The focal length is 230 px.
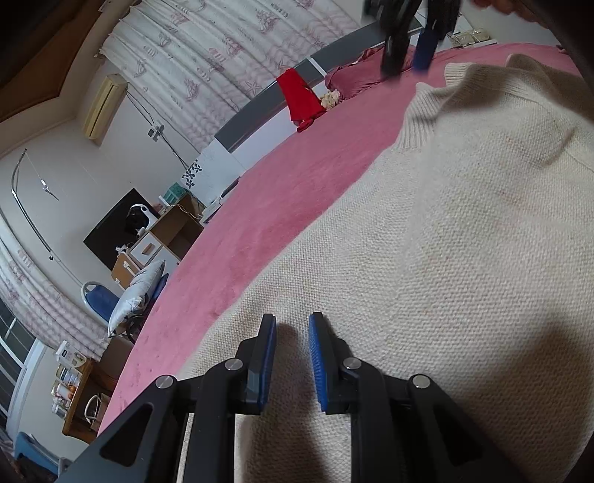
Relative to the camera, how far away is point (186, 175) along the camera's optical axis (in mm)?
1926

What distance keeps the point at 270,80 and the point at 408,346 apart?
6.202ft

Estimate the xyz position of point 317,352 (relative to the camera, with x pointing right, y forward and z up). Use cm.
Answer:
(1.0, 8.3, -3.5)

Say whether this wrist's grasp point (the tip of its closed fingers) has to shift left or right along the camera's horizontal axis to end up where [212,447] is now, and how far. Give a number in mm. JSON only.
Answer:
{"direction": "left", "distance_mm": 19}

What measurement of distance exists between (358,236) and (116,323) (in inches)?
47.50

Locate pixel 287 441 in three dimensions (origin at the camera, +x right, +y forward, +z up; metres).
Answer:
(-0.002, 0.072, -0.074)

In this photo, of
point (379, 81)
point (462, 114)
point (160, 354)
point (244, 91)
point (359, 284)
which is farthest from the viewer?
point (244, 91)

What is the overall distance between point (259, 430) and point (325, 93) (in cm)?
181.3

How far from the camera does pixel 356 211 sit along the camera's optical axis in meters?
0.15

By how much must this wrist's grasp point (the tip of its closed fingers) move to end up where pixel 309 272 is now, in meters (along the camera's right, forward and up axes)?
(0.011, 0.009, 0.027)

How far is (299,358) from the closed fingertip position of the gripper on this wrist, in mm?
32

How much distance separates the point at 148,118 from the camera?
1.61 meters

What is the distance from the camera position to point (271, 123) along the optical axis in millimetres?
1536

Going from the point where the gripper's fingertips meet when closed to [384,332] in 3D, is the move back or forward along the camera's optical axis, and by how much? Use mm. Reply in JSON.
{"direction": "back", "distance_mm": 49}

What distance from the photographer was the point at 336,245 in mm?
140

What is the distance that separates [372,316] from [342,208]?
0.10m

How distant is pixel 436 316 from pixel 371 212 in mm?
87

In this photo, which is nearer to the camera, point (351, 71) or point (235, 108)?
point (351, 71)

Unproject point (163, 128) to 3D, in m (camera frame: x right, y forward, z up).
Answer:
(-1.229, 1.674, 1.262)

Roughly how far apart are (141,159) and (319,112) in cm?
189.8

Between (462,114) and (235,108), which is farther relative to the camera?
(235,108)

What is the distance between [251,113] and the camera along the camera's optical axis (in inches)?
59.22

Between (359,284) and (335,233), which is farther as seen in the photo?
(335,233)

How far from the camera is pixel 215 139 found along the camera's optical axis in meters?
1.67

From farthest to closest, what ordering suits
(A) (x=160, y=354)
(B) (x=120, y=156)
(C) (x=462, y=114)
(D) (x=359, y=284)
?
1. (B) (x=120, y=156)
2. (A) (x=160, y=354)
3. (C) (x=462, y=114)
4. (D) (x=359, y=284)

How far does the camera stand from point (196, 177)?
75.52 inches

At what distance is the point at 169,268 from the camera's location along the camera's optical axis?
5.394 ft
